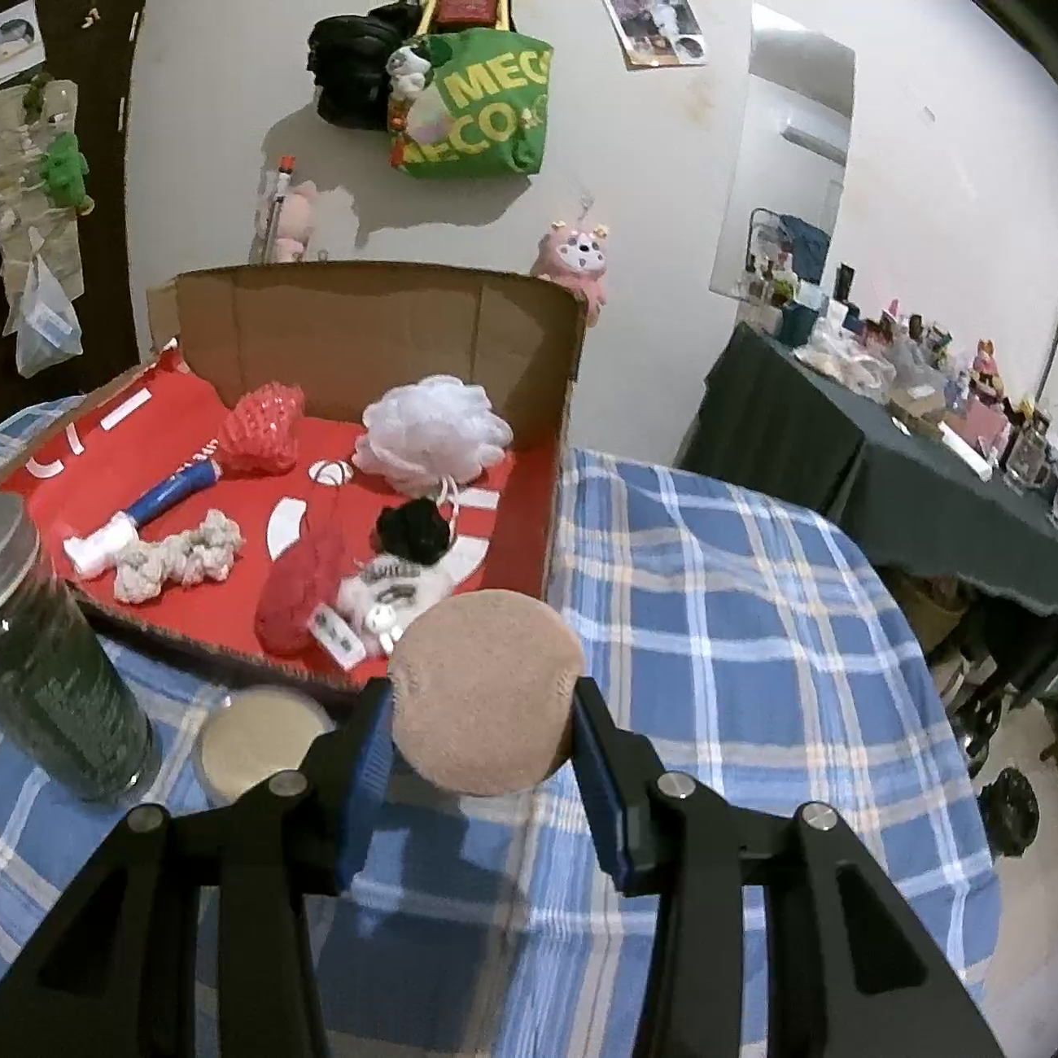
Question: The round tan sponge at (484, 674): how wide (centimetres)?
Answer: 4.3 centimetres

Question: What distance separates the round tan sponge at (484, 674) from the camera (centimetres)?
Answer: 11.4 centimetres

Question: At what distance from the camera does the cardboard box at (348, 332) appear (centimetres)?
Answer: 34.8 centimetres

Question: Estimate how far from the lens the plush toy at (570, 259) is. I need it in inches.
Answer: 36.9 inches

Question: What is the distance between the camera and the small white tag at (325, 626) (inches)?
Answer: 7.8 inches

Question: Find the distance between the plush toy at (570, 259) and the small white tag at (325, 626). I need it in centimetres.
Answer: 105.1 centimetres

